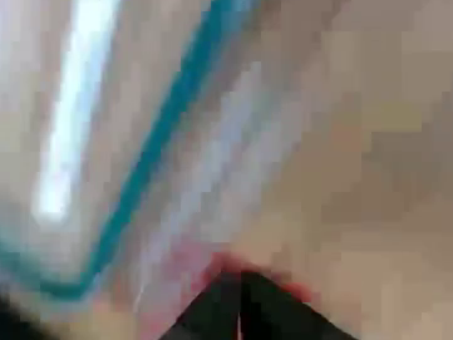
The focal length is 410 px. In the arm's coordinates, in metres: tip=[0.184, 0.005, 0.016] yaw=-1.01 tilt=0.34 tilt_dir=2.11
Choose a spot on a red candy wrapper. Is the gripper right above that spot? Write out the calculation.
Red candy wrapper: pixel (223, 260)
Going straight down, the gripper lands at: (264, 249)
Gap right in the picture ≈ -0.015 m
Gap up in the picture ≈ -0.006 m
Picture right, in the arm's axes = (cos(yaw), sin(yaw)) = (cos(-1.01), sin(-1.01)) = (0.532, -0.847)
Picture up, in the arm's axes = (-sin(yaw), cos(yaw)) = (0.847, 0.532)
Move = gap right × picture right + gap up × picture up = -0.015 × (0.532, -0.847) + (-0.006) × (0.847, 0.532) = (-0.013, 0.010) m
New position = tip + move = (0.184, 0.005) + (-0.013, 0.010) = (0.171, 0.015) m
Distance to move = √((-0.013)² + 0.010²) = 0.016 m
Lined up (within 0.02 m)? 0.016 < 0.02, so yes
